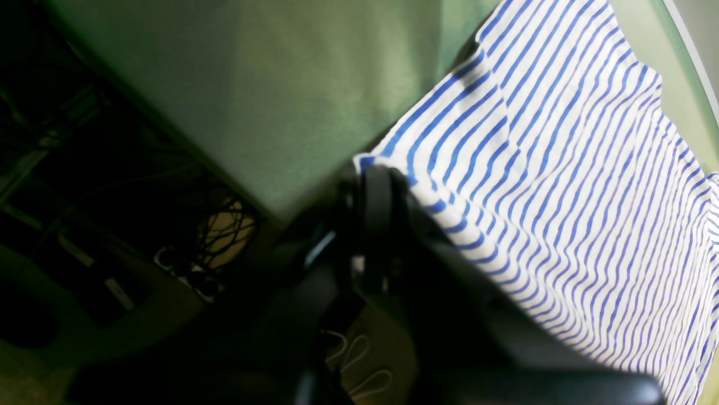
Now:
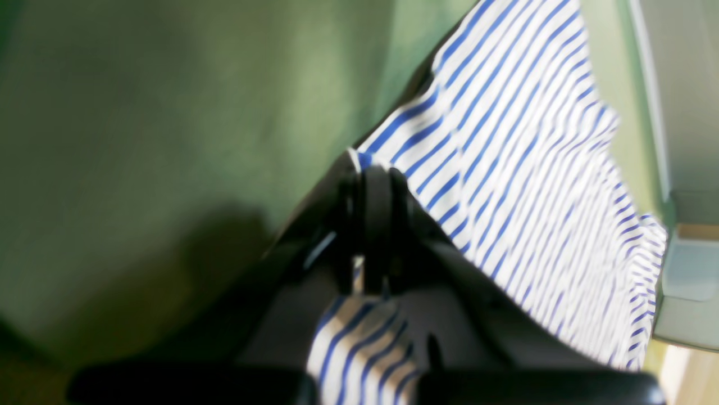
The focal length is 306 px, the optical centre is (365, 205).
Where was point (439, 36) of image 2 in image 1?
[477, 22]
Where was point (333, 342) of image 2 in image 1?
hidden
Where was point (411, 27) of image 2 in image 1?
[456, 17]
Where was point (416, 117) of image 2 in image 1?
[466, 75]
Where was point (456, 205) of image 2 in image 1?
[507, 143]
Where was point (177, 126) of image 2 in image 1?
[321, 84]
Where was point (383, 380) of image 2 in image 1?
hidden
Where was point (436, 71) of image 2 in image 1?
[478, 44]
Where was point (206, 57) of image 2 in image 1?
[333, 46]
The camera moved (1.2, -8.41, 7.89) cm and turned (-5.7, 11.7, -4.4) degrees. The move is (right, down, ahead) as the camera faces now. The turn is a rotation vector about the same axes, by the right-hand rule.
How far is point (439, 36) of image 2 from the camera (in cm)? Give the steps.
Match in image 1: (477, 22)
Lens distortion: small
With the camera's turn undone = (477, 22) rotated by (5.7, -11.7, 4.4) degrees = (430, -3)
Parallax in y = -3 - 36 = -39 px
Pixels from centre = -3 - 205 = -208 px
Depth = (focal length × move down - pixels from centre × move ahead) / parallax = (306 × (-8.41) - (-208) × 7.89) / (-39) = (-2573.46 - (-1641.12)) / (-39) = -932.34 / (-39) = 23.9 cm
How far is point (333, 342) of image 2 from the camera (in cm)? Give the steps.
Match in image 1: hidden, so can't triangulate
Depth ≈ 18.2 cm
